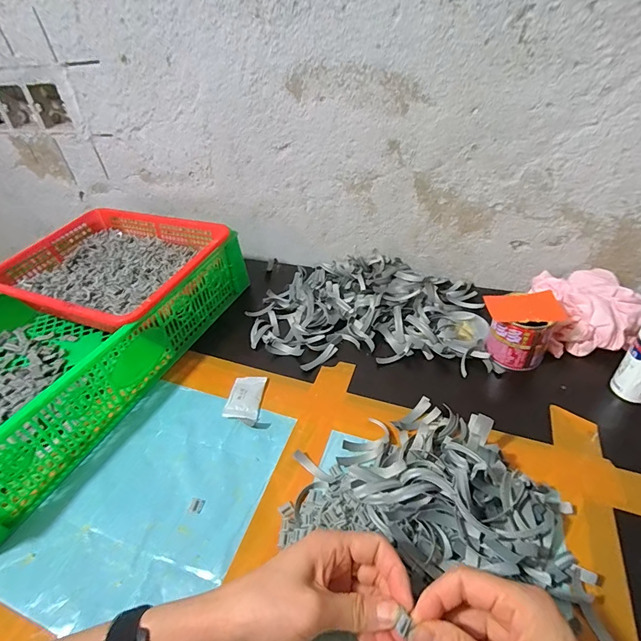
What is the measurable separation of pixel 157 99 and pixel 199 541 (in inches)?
24.11

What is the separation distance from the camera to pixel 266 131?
57.5 cm

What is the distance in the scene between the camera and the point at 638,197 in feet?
1.516

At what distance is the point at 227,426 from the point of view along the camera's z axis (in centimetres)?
44.3

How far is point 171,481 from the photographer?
399 millimetres

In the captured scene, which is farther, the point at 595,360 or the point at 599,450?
the point at 595,360

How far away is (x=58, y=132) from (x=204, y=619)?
0.837m

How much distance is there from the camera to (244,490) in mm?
384

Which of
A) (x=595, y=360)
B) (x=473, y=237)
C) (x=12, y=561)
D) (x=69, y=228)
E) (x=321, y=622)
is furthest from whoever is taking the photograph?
(x=69, y=228)

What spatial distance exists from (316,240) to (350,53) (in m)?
0.270

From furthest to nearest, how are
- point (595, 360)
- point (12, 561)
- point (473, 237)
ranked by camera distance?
1. point (473, 237)
2. point (595, 360)
3. point (12, 561)

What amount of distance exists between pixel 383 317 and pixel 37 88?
0.729 m

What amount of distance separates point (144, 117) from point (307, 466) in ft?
1.958

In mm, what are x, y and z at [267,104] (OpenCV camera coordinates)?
(-75, -305, 550)

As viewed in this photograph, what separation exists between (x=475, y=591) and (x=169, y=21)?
2.306ft

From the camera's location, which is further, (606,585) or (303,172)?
(303,172)

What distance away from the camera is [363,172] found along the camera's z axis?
0.561 meters

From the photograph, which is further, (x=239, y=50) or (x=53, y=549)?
(x=239, y=50)

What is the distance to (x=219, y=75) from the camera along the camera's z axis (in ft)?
1.788

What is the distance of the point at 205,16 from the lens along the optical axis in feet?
1.649

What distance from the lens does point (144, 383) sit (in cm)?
50.1

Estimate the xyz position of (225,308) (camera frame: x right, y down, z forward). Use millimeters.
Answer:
(-152, -19, 625)

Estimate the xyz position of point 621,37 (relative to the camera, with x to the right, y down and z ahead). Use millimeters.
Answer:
(298, -280, 385)
